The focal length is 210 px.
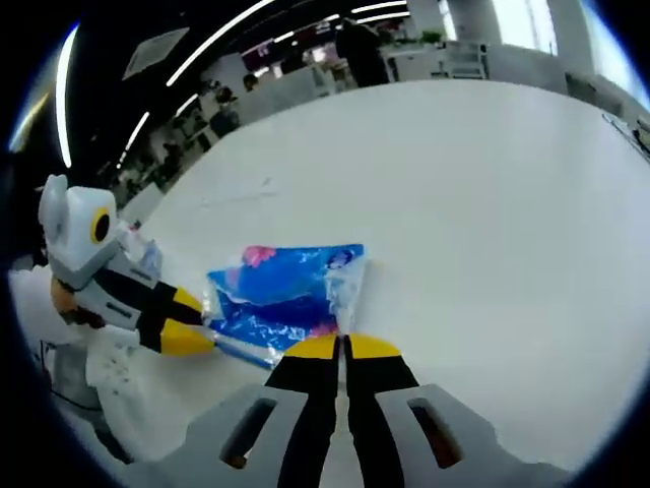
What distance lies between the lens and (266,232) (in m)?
0.248

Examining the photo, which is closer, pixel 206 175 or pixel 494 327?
pixel 494 327

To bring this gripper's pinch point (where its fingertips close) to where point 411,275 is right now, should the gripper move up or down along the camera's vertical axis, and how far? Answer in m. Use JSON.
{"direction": "up", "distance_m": 0.027}

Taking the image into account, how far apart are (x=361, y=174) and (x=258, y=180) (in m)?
0.197

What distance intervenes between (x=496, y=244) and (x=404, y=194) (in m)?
0.106

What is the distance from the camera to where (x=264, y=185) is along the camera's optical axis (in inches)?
13.16

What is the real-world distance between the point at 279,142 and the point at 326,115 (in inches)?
5.89

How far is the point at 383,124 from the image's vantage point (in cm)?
34.8

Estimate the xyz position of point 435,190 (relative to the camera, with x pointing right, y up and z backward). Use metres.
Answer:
(0.102, 0.049, -0.203)

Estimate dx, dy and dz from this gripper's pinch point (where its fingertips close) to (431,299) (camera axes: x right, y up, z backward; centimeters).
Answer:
(5.5, 1.2, -0.9)

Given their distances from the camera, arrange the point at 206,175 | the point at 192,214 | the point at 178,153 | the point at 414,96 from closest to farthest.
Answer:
the point at 192,214, the point at 414,96, the point at 206,175, the point at 178,153

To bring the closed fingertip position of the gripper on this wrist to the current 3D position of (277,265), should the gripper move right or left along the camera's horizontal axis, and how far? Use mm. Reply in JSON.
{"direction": "left", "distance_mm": 64}

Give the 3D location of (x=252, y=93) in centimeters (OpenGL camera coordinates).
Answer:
(-42.4, 72.9, -84.8)

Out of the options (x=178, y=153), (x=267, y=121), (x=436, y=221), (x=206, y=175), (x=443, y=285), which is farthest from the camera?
(x=178, y=153)

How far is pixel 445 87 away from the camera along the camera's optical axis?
0.439m

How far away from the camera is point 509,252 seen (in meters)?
0.132

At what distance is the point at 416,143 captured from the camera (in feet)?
0.893

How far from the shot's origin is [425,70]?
1.927 meters

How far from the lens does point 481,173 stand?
196 millimetres

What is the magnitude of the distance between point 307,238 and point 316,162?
16.0 cm

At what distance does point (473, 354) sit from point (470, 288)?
48 millimetres

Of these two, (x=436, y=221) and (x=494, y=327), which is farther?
(x=436, y=221)

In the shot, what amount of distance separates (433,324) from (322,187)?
0.206 meters

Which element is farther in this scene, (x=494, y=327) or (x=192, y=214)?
(x=192, y=214)

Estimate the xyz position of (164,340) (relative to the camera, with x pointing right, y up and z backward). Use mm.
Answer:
(-131, -78, -110)

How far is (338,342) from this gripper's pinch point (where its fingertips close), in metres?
0.031

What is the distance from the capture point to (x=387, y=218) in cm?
20.0
